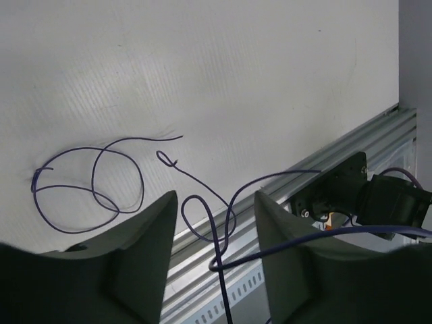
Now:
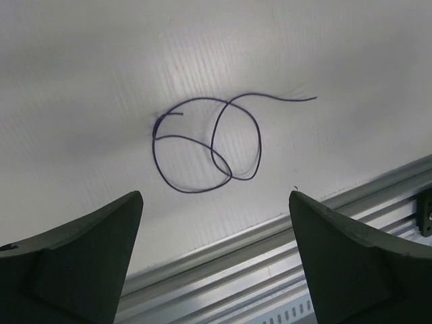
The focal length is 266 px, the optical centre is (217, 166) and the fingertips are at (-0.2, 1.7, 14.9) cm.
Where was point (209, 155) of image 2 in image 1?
[92, 197]
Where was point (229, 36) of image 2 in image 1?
[96, 92]
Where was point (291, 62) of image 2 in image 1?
[158, 109]
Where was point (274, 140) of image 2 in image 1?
[154, 173]
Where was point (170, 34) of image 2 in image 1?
[36, 96]
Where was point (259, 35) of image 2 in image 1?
[125, 90]
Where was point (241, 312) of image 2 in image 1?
out of view
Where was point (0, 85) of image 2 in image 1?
out of view
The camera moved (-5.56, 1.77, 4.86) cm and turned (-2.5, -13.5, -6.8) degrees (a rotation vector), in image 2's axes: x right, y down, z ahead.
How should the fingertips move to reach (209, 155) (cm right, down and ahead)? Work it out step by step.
In image 1: (92, 197)
Lens distortion: small
Without the rotation = (92, 197) rotated by (2.5, 13.5, 6.8) degrees = (160, 173)
Parallax in x = 160 - 209 = -49 px
Pixels from centre = 160 - 217 = -57 px
Depth = (focal length * move right - pixels from centre * move ahead) / parallax = (266 * (-5.56) - (-57) * 4.86) / (-49) = (-1478.96 - (-277.02)) / (-49) = -1201.94 / (-49) = 24.5 cm
Right of the camera = (x - centre x) * depth / focal length = (209 - 217) * 24.5 / 266 = -0.7 cm
Down from the camera = (y - centre y) * depth / focal length = (155 - 166) * 24.5 / 266 = -1.0 cm
Offset = (right, down, depth) - fingertips = (-0.7, -1.0, 24.5) - (-0.2, 1.7, 14.9) = (-0.5, -2.7, 9.6) cm
Between the fingers? no
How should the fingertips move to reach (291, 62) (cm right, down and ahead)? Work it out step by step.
In image 1: (158, 109)
Lens distortion: small
Without the rotation = (158, 109) rotated by (2.5, 13.5, 6.8) degrees = (229, 95)
Parallax in x = 229 - 291 = -62 px
Pixels from centre = 229 - 217 = 12 px
Depth = (focal length * move right - pixels from centre * move ahead) / parallax = (266 * (-5.56) - 12 * 4.86) / (-62) = (-1478.96 - 58.32) / (-62) = -1537.28 / (-62) = 24.8 cm
Right of the camera = (x - centre x) * depth / focal length = (291 - 217) * 24.8 / 266 = 6.9 cm
Down from the camera = (y - centre y) * depth / focal length = (62 - 166) * 24.8 / 266 = -9.7 cm
Offset = (right, down, depth) - fingertips = (6.9, -9.7, 24.8) - (-0.2, 1.7, 14.9) = (7.1, -11.4, 9.9) cm
Between the fingers? no
